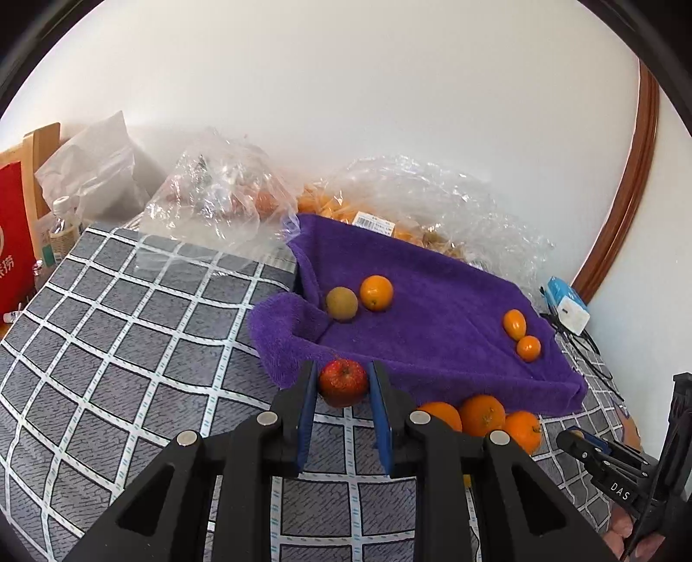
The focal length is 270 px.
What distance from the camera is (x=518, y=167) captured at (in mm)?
386

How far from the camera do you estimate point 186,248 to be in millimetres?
220

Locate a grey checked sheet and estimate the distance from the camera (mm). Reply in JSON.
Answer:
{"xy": [129, 346], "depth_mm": 137}

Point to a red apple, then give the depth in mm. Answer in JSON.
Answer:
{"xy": [342, 383], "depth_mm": 106}

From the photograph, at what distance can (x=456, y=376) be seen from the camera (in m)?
0.163

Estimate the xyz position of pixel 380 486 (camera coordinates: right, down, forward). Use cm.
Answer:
(2.3, 10.8, 12.4)

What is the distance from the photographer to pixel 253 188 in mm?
278

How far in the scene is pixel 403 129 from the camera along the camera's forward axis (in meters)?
0.369

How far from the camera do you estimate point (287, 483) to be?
0.371 feet

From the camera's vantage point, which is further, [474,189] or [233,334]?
[474,189]

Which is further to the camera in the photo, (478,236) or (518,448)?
(478,236)

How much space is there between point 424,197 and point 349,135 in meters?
0.162

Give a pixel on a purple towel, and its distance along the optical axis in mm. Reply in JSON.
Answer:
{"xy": [432, 303], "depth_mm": 289}

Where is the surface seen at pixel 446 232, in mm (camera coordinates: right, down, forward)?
(170, -109, 395)

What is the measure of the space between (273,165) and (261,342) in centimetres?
36.8

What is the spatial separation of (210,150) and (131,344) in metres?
0.264

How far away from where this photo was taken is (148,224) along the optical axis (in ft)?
0.695

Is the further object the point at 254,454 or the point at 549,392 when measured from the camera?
the point at 549,392

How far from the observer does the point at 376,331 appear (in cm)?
22.3

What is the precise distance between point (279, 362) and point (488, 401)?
0.149 meters
